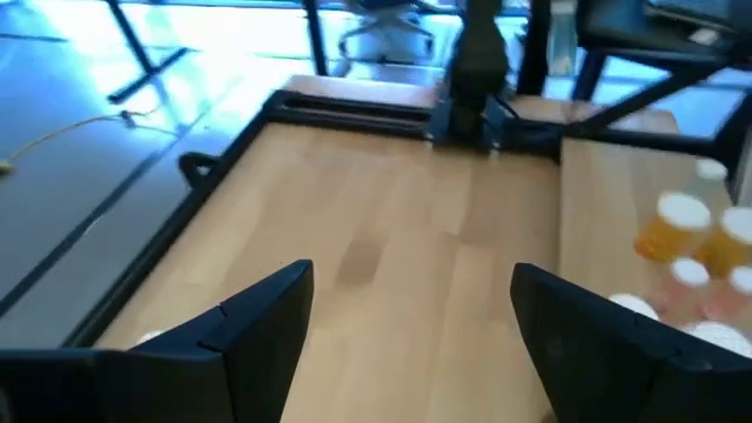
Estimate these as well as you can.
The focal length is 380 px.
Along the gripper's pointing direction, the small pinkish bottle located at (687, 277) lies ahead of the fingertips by 20.1 cm.
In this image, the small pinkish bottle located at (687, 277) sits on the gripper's right.
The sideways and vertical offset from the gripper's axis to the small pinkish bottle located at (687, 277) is 26.4 cm right and 11.2 cm down.
